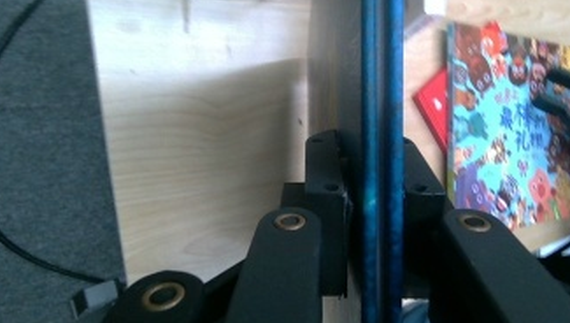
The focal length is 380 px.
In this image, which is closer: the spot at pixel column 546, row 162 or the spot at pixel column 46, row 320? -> The spot at pixel column 546, row 162.
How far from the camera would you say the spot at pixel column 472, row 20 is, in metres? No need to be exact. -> ~0.47 meters.
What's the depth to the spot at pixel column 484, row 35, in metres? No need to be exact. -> ~0.45 meters.
